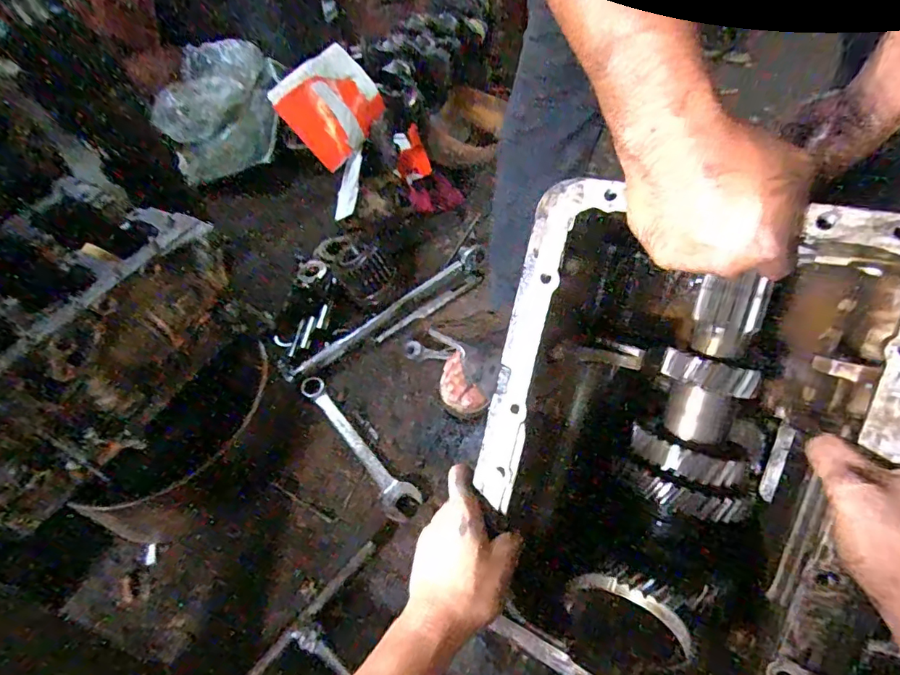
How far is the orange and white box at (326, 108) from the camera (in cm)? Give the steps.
Edges: (297, 67), (364, 141)
Actual span ≈ 18.6 cm
Span in pixels = √((364 − 297)² + (141 − 67)²) = 100 px
Focal length ≈ 510 px
Depth = focal length × actual span ÷ span in pixels = 510 × 18.6 ÷ 100 = 94.9 cm
